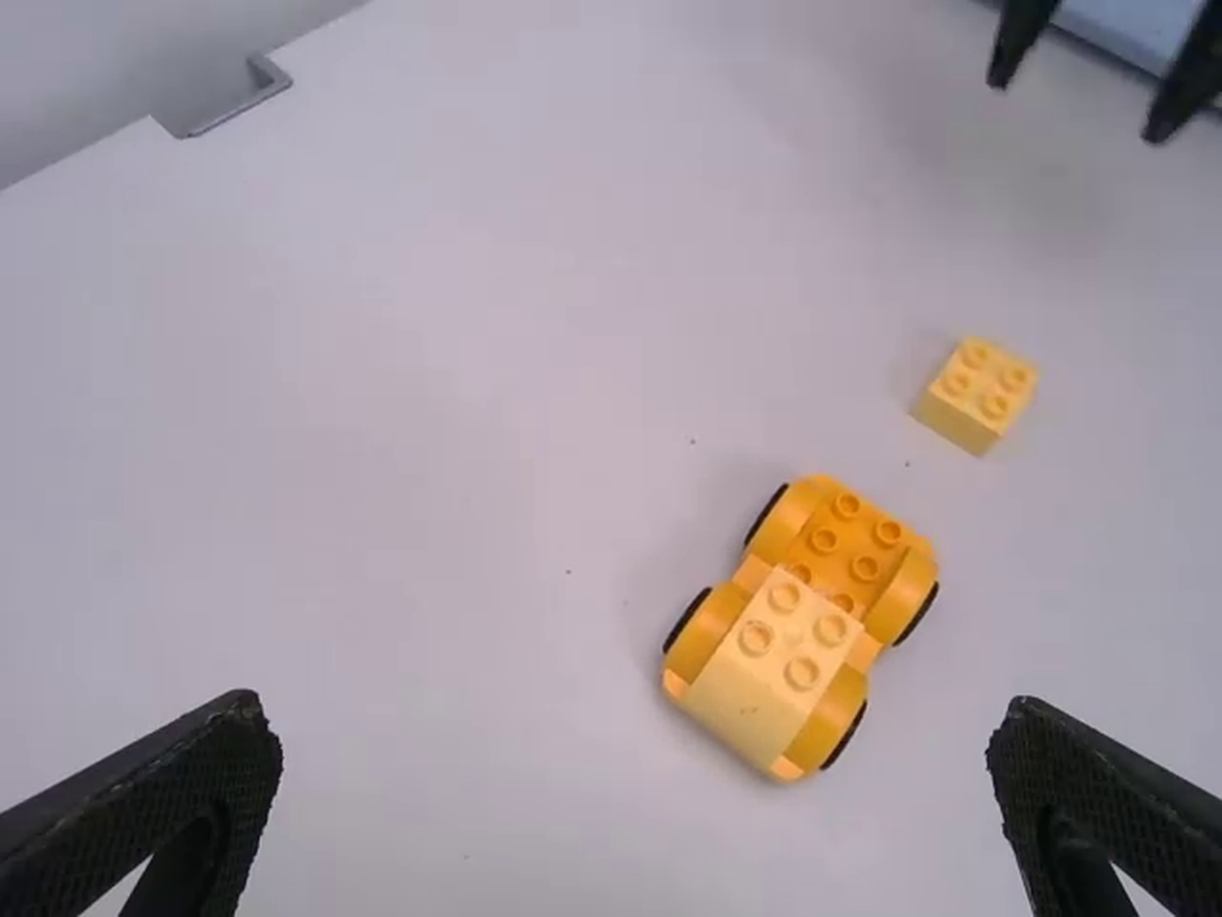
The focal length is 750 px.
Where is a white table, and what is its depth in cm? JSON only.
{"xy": [382, 478], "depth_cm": 28.1}
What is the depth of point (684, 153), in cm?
36.7
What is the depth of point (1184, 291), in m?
0.336
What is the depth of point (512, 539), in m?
0.272
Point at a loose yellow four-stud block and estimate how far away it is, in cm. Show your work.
Pixel: (969, 402)
Edge pixels: (948, 438), (1006, 351)
Apparent span = √((1006 - 948)² + (438 - 351)²) = 105 px
Actual span ≈ 4.1 cm
Depth = focal length × actual span / apparent span = 750 × 4.1 / 105 = 29.3 cm
